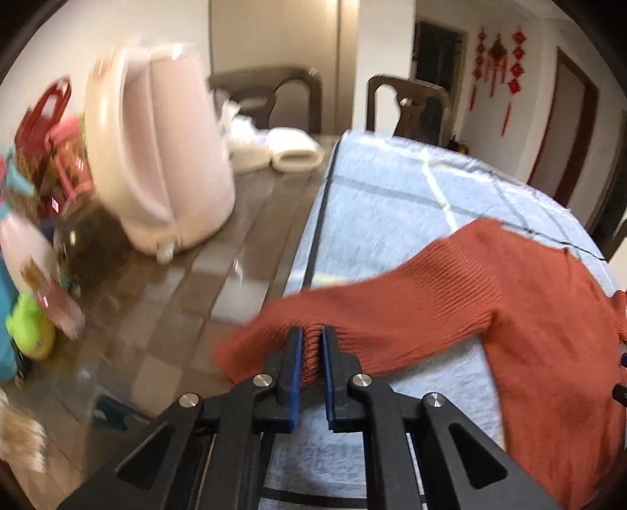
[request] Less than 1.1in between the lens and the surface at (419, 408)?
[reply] No.
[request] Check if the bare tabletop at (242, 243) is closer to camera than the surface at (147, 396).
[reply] No.
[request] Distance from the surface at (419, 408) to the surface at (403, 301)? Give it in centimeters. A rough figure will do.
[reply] Estimated: 10cm.
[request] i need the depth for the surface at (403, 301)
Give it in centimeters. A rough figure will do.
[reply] It's 16cm away.
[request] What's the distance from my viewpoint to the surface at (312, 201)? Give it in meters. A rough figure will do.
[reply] Around 0.27m.
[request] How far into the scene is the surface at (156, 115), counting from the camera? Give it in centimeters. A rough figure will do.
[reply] About 14cm.
